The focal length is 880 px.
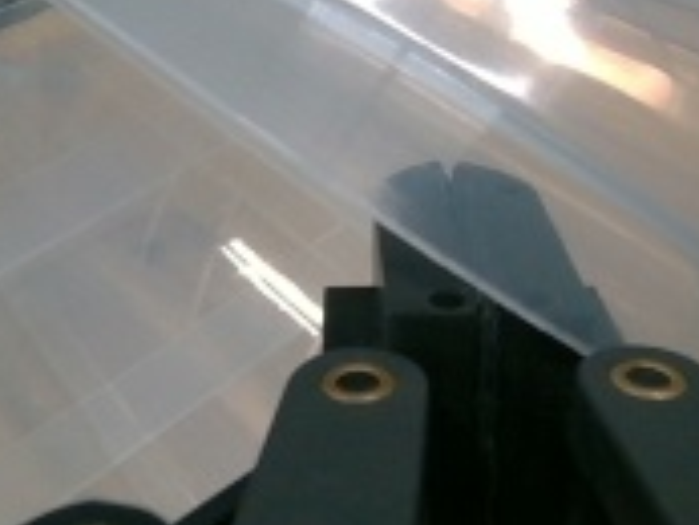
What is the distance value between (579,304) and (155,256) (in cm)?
32.0

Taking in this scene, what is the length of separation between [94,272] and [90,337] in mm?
32

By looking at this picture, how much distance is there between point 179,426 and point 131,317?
5.7 cm

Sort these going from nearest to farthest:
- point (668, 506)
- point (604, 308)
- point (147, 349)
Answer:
point (668, 506), point (604, 308), point (147, 349)

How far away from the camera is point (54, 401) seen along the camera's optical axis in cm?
35.1

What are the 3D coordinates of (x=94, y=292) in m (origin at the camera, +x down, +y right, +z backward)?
(0.012, -0.107, -0.378)

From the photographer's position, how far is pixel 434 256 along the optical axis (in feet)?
0.292

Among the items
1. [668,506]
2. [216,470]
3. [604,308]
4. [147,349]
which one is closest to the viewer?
[668,506]

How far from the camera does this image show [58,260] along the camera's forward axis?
39.1 cm

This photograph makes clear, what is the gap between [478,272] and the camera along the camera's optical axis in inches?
3.37

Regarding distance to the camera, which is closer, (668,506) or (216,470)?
(668,506)

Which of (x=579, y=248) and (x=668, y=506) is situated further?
(x=579, y=248)

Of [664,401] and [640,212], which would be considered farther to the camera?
[640,212]

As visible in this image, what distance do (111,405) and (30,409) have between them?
3.2 cm

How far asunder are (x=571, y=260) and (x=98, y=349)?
30.3cm

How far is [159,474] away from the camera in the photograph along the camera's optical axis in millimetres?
325

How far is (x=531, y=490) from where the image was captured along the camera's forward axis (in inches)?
3.26

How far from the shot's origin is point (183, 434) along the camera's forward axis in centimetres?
33.5

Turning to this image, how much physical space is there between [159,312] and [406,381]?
0.308 metres

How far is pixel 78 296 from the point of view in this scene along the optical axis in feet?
1.242

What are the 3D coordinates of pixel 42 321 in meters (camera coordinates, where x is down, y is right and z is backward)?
(0.024, -0.128, -0.374)

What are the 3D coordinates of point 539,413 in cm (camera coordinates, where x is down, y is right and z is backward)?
(1.4, 1.8, -8.2)

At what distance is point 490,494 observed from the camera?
0.275 feet
